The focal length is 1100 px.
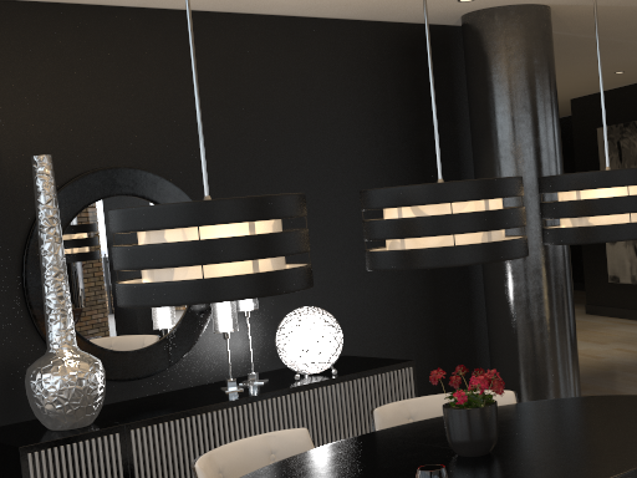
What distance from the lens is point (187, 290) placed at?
2.79 m

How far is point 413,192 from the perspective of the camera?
11.0 feet

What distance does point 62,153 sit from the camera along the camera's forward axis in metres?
5.39

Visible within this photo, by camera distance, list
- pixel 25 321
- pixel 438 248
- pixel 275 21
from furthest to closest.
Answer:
1. pixel 275 21
2. pixel 25 321
3. pixel 438 248

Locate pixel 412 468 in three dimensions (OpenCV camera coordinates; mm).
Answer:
(304, 742, 3517)

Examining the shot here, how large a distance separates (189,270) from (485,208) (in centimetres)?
105

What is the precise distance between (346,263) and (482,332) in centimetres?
124

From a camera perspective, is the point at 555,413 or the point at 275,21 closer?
the point at 555,413

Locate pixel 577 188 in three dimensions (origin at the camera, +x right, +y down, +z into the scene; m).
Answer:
(0.94, -0.18, 3.94)

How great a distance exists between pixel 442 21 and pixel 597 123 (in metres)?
6.74

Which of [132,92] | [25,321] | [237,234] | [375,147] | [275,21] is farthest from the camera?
[375,147]

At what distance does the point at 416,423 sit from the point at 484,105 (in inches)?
114

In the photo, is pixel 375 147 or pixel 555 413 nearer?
pixel 555 413

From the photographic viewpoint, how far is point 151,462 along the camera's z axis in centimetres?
495

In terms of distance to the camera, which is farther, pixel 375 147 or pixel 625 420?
pixel 375 147

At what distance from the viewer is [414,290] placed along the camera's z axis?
22.3 feet

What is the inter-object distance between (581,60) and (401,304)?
399 cm

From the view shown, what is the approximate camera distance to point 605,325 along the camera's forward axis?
12520 millimetres

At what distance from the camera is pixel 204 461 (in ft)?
12.6

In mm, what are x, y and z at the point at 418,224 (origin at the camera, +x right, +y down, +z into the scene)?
(308, -43, 3355)

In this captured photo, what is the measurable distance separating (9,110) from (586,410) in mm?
2974

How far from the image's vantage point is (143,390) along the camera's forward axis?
561 cm

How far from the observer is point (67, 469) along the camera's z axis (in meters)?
4.71
